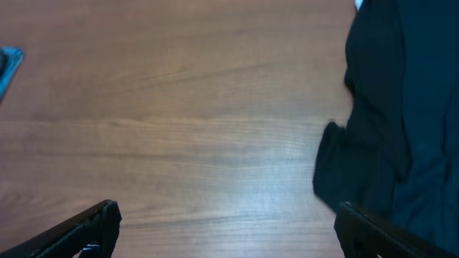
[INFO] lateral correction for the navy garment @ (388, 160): Right.
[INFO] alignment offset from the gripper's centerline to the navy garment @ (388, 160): Right 8.9 inches; down 4.2 inches.
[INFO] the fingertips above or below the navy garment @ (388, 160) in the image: Below.
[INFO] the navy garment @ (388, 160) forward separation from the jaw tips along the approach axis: 8.2 inches.
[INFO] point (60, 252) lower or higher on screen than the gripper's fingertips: Lower.
